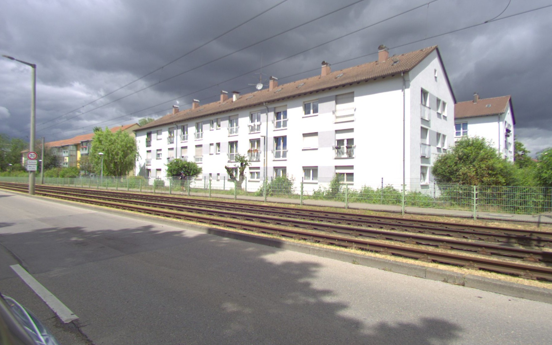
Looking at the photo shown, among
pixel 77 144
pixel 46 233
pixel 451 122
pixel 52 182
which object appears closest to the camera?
pixel 46 233

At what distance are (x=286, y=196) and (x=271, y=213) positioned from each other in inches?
270

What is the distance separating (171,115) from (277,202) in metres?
41.7

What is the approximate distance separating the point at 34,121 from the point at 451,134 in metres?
34.1

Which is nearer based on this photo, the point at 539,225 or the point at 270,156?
the point at 539,225

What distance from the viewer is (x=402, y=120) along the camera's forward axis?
21.0 m

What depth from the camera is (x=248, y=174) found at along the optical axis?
3184 cm

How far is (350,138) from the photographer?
2393 cm

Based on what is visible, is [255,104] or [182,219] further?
[255,104]

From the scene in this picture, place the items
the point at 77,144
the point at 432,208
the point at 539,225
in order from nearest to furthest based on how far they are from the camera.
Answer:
the point at 539,225, the point at 432,208, the point at 77,144

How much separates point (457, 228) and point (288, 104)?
20535 millimetres

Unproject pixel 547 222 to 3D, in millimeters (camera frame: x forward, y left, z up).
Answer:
(9715, -8495, -1506)

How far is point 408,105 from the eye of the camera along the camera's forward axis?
20.7 m

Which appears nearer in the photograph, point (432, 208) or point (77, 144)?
point (432, 208)

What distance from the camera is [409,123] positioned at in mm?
20662

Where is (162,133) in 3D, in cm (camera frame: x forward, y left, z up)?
(4480, 1621, 536)

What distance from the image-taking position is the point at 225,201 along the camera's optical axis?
18.9 metres

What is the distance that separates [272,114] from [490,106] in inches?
1391

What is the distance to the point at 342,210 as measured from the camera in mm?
13791

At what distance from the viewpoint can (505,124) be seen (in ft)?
148

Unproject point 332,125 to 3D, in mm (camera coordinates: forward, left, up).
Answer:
(24863, -4490, 3648)

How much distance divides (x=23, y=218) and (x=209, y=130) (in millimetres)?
26110

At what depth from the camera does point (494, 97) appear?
1866 inches
